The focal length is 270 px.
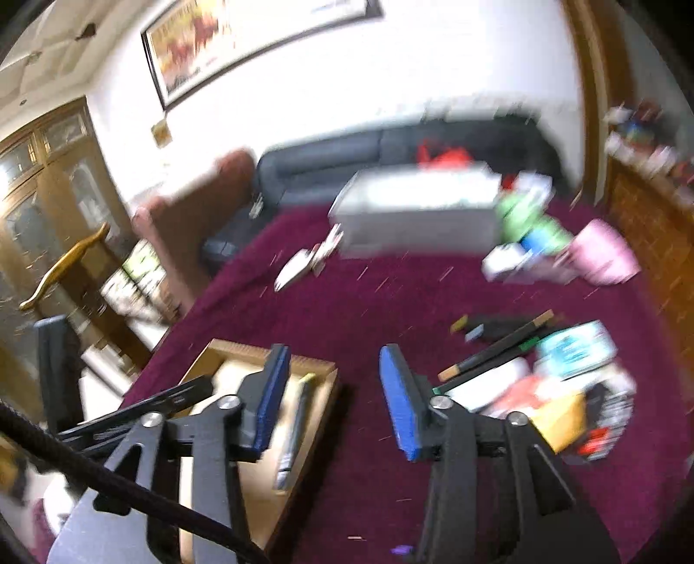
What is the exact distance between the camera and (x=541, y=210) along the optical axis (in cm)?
45.3

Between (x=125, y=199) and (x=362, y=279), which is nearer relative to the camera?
(x=362, y=279)

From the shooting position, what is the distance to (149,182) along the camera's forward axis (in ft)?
6.977

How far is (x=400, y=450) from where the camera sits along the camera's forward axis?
0.732 ft

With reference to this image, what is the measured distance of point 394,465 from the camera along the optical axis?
21.2cm

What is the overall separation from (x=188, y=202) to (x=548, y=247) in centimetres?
150.2

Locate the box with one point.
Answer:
[321, 378]

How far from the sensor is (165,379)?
14.06 inches

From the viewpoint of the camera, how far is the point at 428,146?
3.850ft

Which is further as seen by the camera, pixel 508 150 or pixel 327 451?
pixel 508 150

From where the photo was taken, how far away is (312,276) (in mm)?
484

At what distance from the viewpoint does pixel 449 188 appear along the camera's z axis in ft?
1.654

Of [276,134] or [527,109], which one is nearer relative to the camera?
[527,109]

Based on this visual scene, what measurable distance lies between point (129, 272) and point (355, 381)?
90.3cm

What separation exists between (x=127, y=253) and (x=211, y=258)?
6.774ft

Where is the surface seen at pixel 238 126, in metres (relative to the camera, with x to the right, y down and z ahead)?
(-0.677, -1.140, 1.579)

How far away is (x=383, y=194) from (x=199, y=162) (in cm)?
195.3

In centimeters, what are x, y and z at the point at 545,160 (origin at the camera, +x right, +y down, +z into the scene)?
(109.5, -64.5, 93.8)

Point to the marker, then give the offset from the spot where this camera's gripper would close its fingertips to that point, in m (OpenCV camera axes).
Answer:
(295,430), offset (-0.042, 0.118, 0.127)
